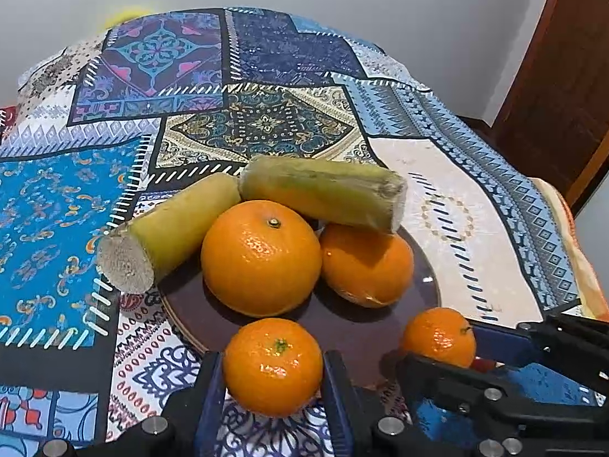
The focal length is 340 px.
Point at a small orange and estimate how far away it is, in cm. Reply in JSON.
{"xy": [272, 366], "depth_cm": 10.2}
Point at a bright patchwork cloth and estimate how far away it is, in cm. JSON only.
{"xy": [12, 243], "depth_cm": 20.9}
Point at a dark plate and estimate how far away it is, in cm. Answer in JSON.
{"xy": [361, 335], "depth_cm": 20.6}
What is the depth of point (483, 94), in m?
1.675
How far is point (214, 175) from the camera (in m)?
0.223
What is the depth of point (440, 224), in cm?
28.5
